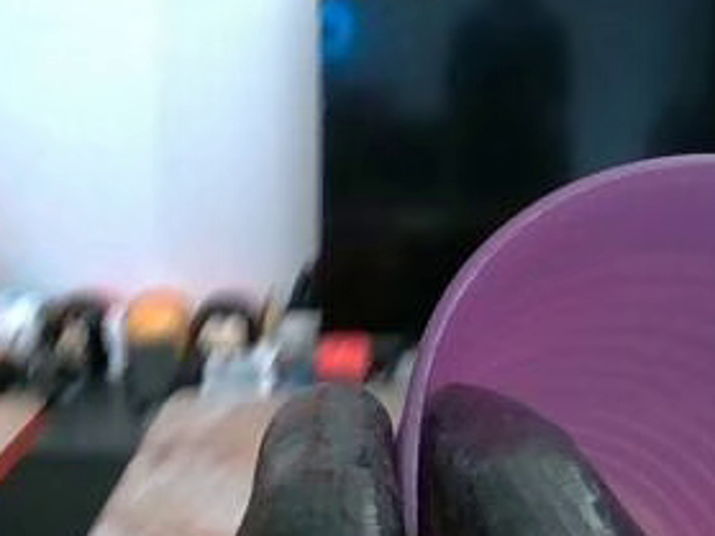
depth reading for the point at column 682, row 252:
13 centimeters
depth reading for the point at column 593, row 501:
7 centimeters
depth reading for the point at column 675, row 224:
12 centimeters
depth reading for the point at column 372, row 493:
7 centimeters
depth reading for the point at column 588, row 488:
7 centimeters
depth reading for the point at column 221, row 383:
115 centimeters
